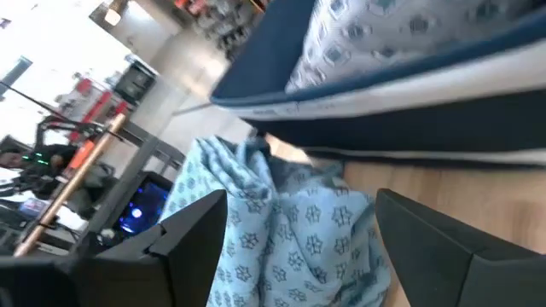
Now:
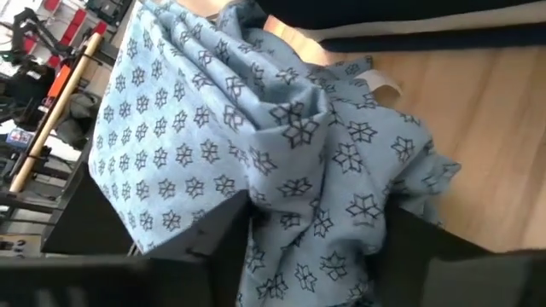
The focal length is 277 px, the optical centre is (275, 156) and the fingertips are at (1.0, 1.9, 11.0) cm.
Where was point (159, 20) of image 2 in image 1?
[204, 152]
